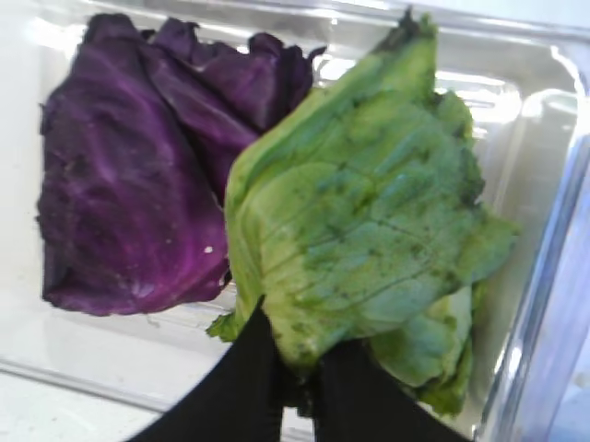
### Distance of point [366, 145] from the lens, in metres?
Maybe 0.096 m.

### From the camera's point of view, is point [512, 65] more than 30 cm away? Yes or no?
No.

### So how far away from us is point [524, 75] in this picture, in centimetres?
I'd estimate 16.0 cm.

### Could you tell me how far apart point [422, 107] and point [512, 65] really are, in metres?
~0.082 m

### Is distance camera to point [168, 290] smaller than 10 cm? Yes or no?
No.

